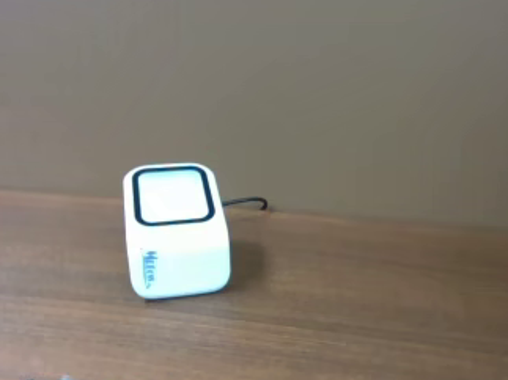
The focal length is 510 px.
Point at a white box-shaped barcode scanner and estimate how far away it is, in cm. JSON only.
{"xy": [175, 219], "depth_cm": 45.4}
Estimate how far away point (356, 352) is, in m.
0.396
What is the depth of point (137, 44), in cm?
57.3
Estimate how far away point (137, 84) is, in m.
0.592
